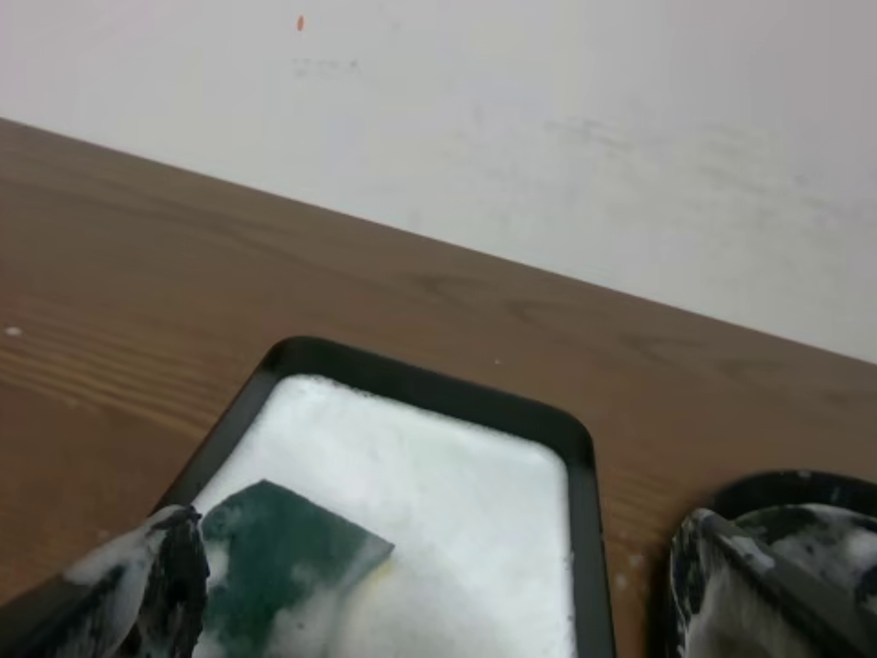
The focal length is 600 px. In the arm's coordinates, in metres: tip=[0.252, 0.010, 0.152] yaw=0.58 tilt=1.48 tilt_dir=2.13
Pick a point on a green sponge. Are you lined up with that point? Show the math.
Green sponge: at (293, 554)
Going straight down, the gripper lands: below the picture
Offset right in the picture ~ -0.025 m
Offset up in the picture ~ 0.098 m
Picture right, in the arm's axes = (cos(yaw), sin(yaw)) = (cos(0.58), sin(0.58)) = (0.836, 0.548)
Picture up, in the arm's axes = (-sin(yaw), cos(yaw)) = (-0.548, 0.836)
Move = offset right * picture right + offset up * picture up = -0.025 * (0.836, 0.548) + 0.098 * (-0.548, 0.836) = (-0.075, 0.068) m
Target = tip + move = (0.252, 0.010) + (-0.075, 0.068) = (0.177, 0.078) m
Length of the move = sqrt((-0.075)**2 + 0.068**2) = 0.101 m
Lined up (within 0.02 m)? 0.101 >= 0.02, so no
